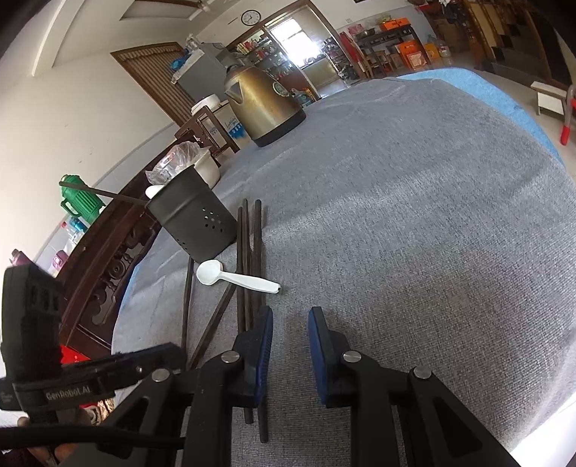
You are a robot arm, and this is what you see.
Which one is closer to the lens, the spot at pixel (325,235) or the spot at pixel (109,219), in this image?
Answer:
spot at pixel (325,235)
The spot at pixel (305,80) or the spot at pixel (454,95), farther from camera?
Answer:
spot at pixel (305,80)
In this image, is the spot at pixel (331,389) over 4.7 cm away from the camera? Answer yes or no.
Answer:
yes
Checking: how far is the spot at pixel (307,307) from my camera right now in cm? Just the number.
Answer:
14.5
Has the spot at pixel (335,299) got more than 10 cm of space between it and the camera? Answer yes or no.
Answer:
yes
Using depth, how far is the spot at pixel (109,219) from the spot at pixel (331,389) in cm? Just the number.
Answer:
74.5
